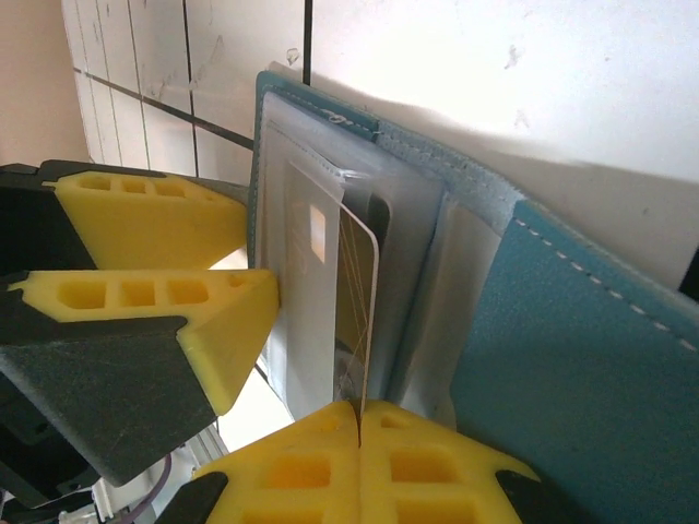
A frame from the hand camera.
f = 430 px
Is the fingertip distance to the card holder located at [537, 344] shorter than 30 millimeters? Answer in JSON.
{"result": false}
